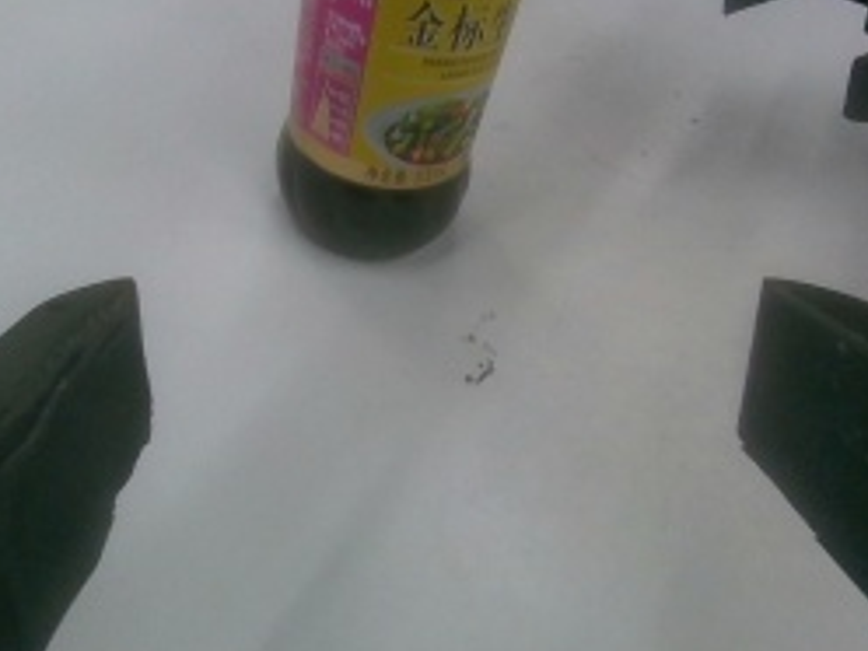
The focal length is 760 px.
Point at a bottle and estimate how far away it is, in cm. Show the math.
Position in the image: (411, 47)
Edge pixels: (297, 32), (494, 61)
Size in the image = √((494 − 297)² + (61 − 32)²) = 199 px
Physical size ≈ 5.6 cm
Distance = focal length × physical size ÷ size in the image = 760 × 5.6 ÷ 199 = 21.4 cm
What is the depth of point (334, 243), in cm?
25.1
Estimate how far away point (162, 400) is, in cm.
20.9
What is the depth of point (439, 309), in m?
0.250
